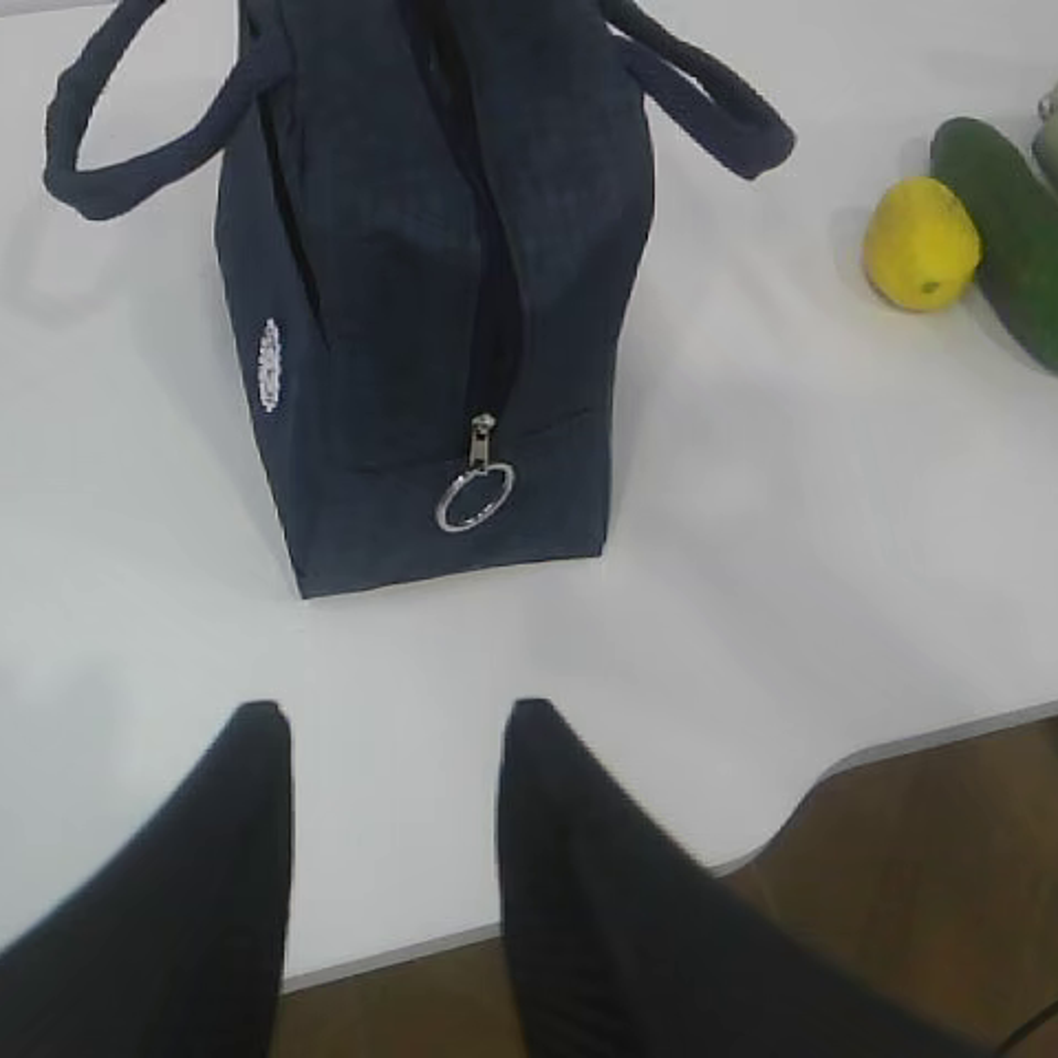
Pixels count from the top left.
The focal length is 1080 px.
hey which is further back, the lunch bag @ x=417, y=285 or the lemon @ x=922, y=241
lemon
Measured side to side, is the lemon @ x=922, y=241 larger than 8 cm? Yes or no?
No
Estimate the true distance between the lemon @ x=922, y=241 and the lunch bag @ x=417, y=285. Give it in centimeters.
29.6
